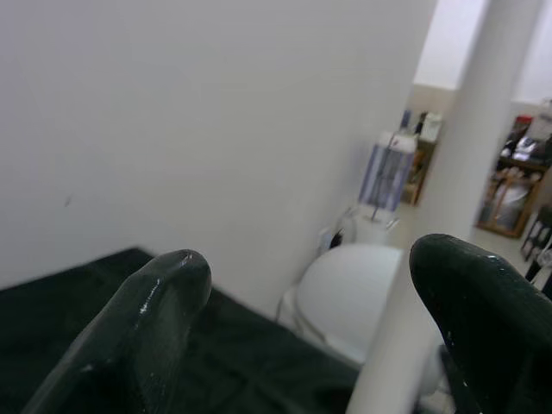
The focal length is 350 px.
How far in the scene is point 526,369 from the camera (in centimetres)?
6.1

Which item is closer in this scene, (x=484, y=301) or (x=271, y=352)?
(x=484, y=301)

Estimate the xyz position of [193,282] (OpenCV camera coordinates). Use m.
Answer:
(-0.022, 0.020, 0.090)

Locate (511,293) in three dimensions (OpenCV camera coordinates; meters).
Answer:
(0.044, 0.017, 0.067)

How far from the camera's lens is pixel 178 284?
0.081m

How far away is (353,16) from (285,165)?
43.1 centimetres

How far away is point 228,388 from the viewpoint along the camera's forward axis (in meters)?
0.389

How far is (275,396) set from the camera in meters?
0.390

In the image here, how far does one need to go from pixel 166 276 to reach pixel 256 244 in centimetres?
77.2

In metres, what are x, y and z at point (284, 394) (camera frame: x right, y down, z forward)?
(0.004, 0.216, 0.396)

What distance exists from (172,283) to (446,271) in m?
0.064

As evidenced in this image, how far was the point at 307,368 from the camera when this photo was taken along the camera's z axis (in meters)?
0.448

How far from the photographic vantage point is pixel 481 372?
72 millimetres

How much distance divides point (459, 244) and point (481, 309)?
0.067ft

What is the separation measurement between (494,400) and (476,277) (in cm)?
2.4

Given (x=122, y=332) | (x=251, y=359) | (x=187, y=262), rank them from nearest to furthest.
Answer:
(x=122, y=332) → (x=187, y=262) → (x=251, y=359)

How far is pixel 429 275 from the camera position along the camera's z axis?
90 millimetres

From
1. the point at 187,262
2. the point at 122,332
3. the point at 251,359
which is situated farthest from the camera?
the point at 251,359

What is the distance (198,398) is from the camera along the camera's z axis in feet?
1.219

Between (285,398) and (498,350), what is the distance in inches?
14.85

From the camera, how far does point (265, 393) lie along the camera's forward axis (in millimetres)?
390

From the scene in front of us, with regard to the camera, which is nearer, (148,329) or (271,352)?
(148,329)

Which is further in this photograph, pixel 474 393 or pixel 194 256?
pixel 194 256
